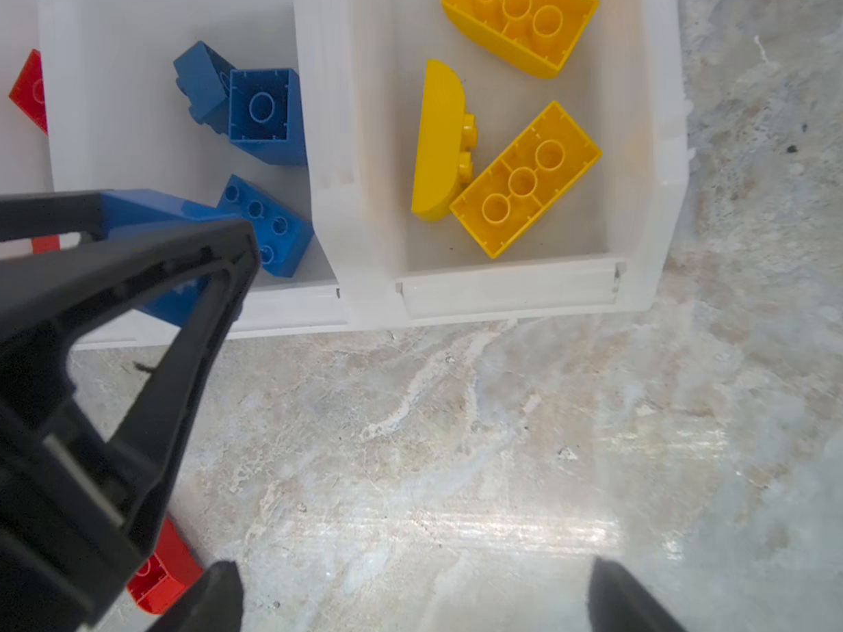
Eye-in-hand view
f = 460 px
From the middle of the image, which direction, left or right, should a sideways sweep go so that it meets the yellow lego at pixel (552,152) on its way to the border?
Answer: right
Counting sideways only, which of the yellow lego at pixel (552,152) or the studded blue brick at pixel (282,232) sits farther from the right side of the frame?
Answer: the studded blue brick
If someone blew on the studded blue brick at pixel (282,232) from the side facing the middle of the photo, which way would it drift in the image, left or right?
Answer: left
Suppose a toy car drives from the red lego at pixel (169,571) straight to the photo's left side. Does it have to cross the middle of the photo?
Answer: no
